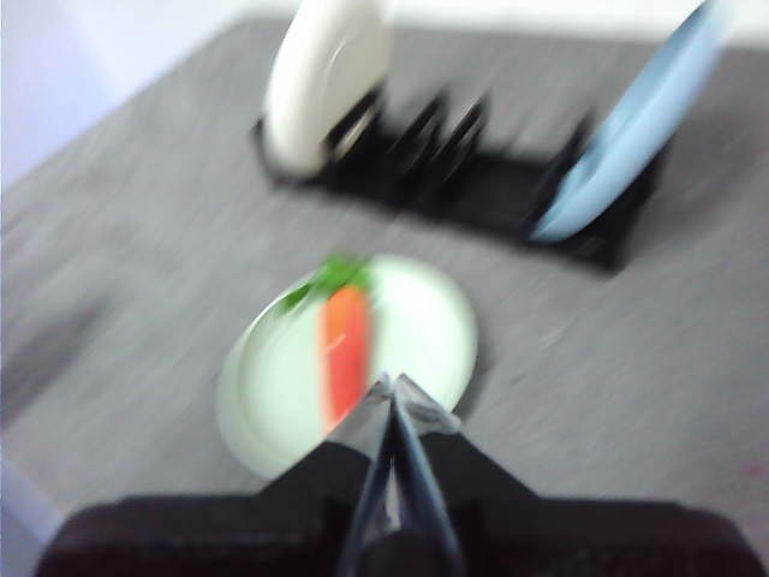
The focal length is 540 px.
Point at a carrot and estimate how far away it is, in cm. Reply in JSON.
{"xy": [345, 309], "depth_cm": 44.4}
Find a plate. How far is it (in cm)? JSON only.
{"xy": [423, 319], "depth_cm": 46.3}
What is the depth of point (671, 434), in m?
0.366
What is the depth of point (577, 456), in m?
0.369
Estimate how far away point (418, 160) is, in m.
0.572
